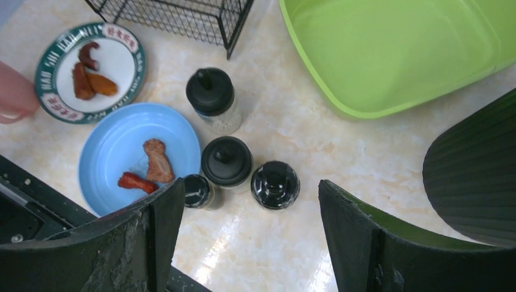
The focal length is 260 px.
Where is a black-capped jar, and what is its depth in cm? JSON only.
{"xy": [274, 182], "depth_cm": 29.9}
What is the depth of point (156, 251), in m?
0.104
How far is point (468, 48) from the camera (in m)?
0.451
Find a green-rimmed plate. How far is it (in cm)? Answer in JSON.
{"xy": [118, 56], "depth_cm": 48.1}
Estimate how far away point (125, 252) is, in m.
0.079
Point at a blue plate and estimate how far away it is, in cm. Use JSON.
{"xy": [142, 121], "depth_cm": 44.3}
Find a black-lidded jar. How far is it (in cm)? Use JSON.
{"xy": [210, 89], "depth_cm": 33.9}
